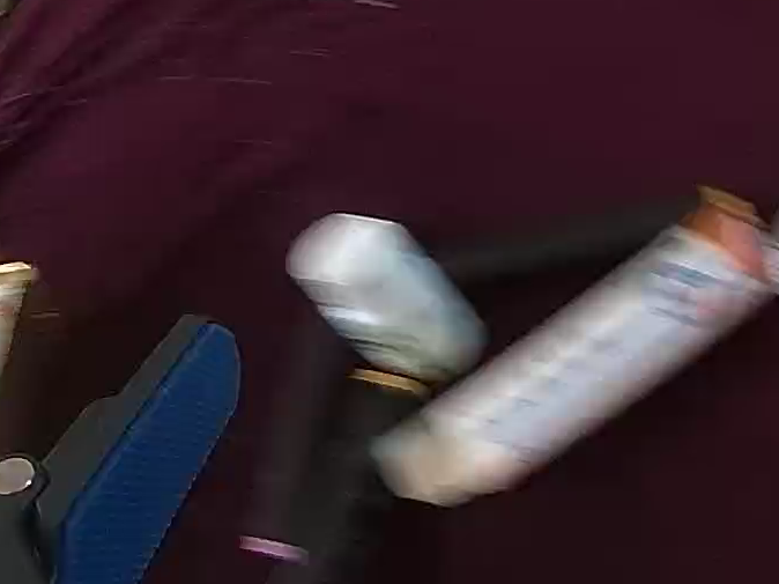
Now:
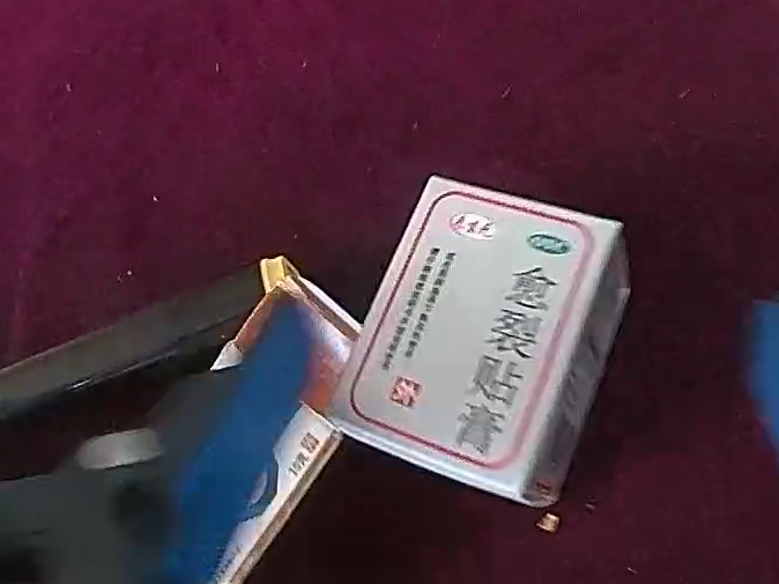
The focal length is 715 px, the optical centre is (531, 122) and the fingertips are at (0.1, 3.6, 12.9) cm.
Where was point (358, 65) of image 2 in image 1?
[767, 105]
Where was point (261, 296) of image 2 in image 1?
[697, 208]
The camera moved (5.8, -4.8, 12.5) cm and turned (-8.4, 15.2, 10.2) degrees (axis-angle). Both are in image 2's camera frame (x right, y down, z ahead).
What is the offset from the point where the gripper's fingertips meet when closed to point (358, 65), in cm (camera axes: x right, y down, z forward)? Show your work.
Same point in image 1: (767, 105)
Lens distortion: too large to triangulate
Depth by eye: about 18.2 cm
Right of the camera = (x - centre x) * depth / focal length = (358 - 531) * 18.2 / 715 = -4.4 cm
Down from the camera = (y - centre y) * depth / focal length = (65 - 122) * 18.2 / 715 = -1.5 cm
From the fingertips = (right, down, depth) - fingertips = (-4.4, -1.5, 18.2) - (0.1, 3.6, 12.9) = (-4.5, -5.1, 5.3) cm
Would the fingertips close on that exact spot? no
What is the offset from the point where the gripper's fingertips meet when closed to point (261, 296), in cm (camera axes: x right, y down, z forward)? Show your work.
Same point in image 1: (697, 208)
Lens distortion: too large to triangulate
Depth by eye: about 13.7 cm
Right of the camera: about -5.6 cm
Down from the camera: about 3.6 cm
From the fingertips = (right, down, depth) - fingertips = (-5.6, 3.6, 13.7) - (0.1, 3.6, 12.9) = (-5.7, 0.0, 0.8) cm
Would the fingertips close on that exact spot? no
